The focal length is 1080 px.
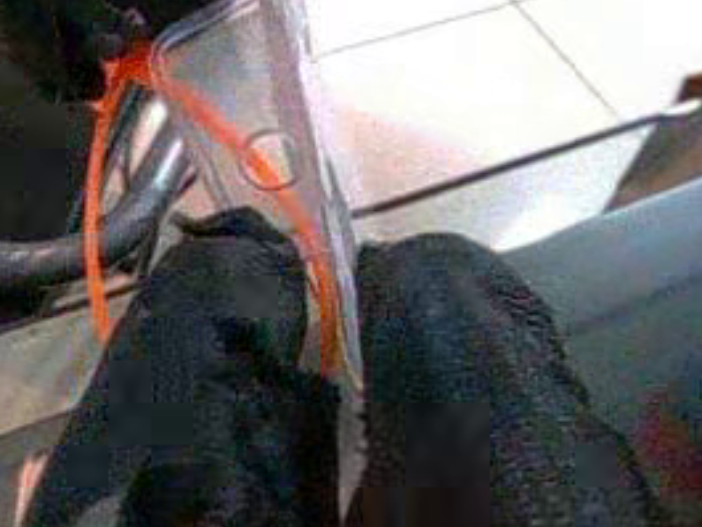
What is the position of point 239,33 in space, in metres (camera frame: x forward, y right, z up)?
(0.100, -0.011, 0.022)

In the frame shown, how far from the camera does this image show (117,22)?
0.319ft

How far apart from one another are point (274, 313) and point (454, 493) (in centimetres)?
1.9

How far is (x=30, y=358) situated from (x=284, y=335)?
24.7cm

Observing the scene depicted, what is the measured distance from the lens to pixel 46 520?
6.3 centimetres

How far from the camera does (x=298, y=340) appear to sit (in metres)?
0.08

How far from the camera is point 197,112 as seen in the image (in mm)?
101

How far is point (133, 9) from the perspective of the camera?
0.10m

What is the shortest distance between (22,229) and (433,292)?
0.45 metres

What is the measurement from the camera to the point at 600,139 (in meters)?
0.40

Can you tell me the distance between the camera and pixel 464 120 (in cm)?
102.5

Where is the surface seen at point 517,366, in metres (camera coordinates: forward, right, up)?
(0.072, 0.011, -0.007)

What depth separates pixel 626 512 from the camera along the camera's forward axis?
6.4 cm

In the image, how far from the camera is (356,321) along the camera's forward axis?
0.305 feet

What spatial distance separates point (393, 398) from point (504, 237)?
298 mm

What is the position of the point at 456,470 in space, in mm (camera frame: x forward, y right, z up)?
(67, 6, -12)

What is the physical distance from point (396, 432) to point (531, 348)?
1.1 cm
